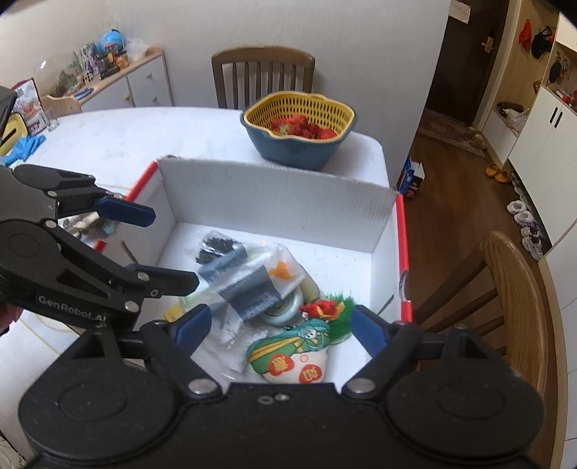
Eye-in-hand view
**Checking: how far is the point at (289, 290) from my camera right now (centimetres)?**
25.2 cm.

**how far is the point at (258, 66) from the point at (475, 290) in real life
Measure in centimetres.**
approx 151.3 cm

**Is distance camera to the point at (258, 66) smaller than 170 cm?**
Yes.

